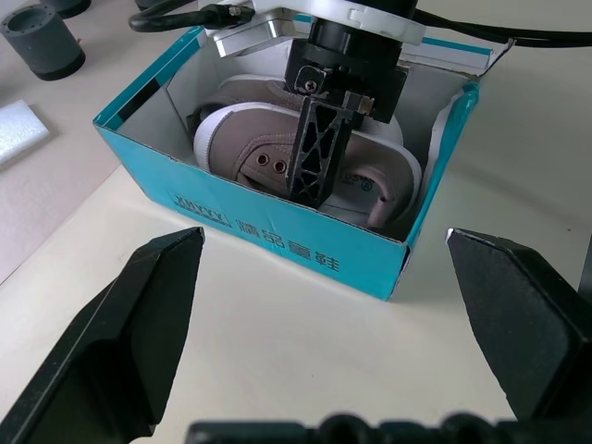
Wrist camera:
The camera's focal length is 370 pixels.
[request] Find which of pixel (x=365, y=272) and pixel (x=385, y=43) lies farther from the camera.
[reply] pixel (x=365, y=272)
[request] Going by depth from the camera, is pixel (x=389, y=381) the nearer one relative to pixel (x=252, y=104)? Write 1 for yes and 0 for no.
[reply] 1
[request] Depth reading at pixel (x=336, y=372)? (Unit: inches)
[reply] about 8.8 in
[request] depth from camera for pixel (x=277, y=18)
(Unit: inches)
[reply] about 7.1 in
